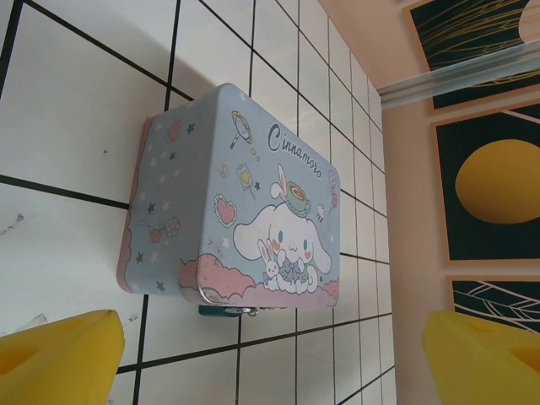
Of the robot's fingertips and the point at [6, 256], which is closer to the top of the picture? The point at [6, 256].
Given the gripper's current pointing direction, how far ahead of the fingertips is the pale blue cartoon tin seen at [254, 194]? 0.119 m.
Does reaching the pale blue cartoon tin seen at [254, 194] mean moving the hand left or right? Left.
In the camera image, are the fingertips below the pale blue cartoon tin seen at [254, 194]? Yes.
